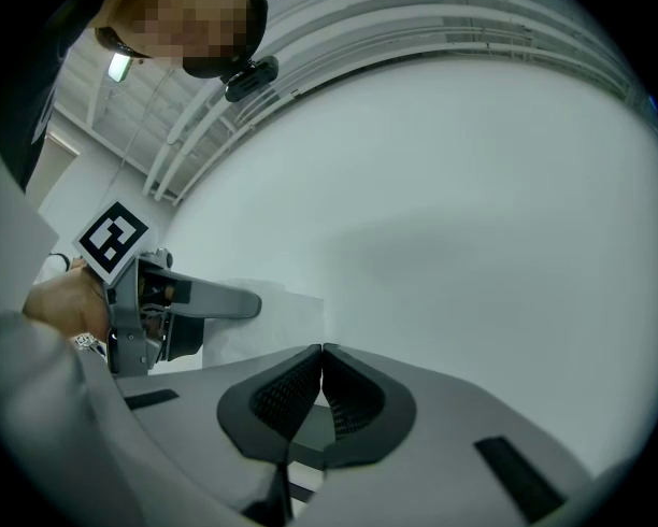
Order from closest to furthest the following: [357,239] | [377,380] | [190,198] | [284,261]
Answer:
[377,380] < [357,239] < [284,261] < [190,198]

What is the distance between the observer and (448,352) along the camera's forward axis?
0.448 ft

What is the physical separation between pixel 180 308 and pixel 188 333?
56 mm

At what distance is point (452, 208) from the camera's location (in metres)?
0.185

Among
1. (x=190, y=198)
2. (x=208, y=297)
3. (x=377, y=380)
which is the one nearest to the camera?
(x=377, y=380)

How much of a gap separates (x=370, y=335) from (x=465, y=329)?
105 millimetres

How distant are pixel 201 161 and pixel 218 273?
159.9cm

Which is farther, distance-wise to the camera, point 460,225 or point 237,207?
point 237,207

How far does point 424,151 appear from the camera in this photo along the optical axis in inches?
9.30

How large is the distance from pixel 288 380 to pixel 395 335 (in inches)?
5.46

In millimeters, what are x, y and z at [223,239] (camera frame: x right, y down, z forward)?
(-332, -75, 451)

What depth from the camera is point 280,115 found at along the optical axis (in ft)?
2.728

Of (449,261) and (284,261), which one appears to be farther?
(284,261)

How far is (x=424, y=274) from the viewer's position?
0.177 metres

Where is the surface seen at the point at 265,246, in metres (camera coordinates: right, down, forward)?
(-0.136, -0.035, 0.330)

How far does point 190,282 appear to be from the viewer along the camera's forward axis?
10.6 centimetres

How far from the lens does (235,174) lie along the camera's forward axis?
67.6 centimetres

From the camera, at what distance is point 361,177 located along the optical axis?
277 mm

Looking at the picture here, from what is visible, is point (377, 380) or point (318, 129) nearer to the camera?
point (377, 380)

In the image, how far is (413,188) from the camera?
222 mm

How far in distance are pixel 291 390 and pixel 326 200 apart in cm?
29.3

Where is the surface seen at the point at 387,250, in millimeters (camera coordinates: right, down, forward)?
(78, -18, 209)

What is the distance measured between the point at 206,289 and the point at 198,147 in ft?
5.823
